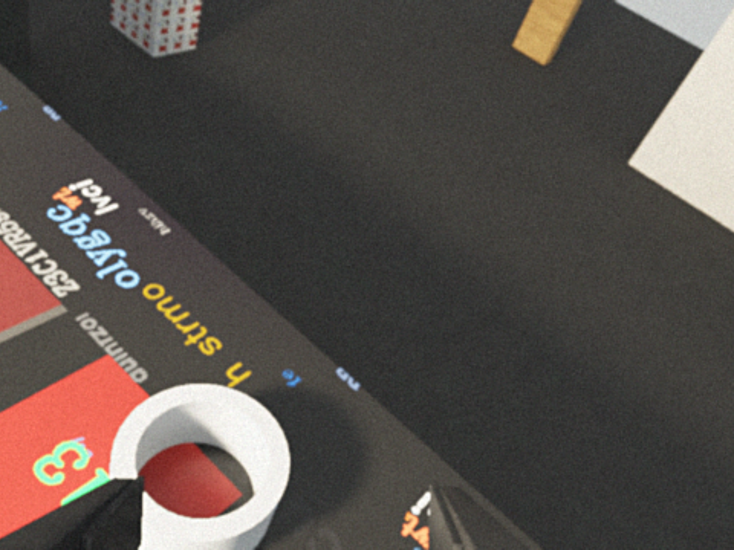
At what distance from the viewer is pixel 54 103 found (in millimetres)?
1885

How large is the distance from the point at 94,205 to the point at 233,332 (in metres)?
0.174

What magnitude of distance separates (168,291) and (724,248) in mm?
2397

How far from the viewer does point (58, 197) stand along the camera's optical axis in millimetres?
562

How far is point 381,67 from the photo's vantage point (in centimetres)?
264.9

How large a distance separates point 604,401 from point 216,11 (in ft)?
6.552

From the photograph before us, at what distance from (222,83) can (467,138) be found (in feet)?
2.919

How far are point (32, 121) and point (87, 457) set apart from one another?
35.9 centimetres

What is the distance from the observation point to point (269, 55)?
2.451 metres

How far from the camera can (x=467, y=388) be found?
5.182 feet

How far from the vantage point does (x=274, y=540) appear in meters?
0.411

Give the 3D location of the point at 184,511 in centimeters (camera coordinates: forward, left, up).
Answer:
(40.7, 11.2, -14.4)

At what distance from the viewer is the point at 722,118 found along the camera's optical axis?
241.2cm

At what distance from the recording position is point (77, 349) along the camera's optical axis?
0.465m

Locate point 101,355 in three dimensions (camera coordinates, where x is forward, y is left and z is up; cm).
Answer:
(46.7, 18.6, -5.6)

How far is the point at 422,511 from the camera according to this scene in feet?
1.492

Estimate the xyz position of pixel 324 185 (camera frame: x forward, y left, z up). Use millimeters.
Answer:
(1984, 125, 266)

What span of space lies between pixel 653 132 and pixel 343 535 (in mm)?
2532
